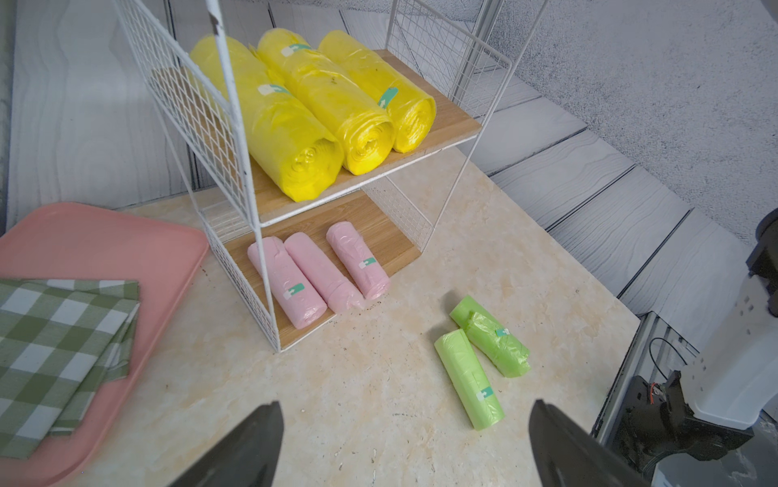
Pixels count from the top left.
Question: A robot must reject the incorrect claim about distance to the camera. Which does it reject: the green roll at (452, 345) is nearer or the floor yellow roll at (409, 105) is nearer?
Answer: the green roll is nearer

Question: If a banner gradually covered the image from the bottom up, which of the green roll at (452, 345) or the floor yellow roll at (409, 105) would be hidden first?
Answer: the green roll

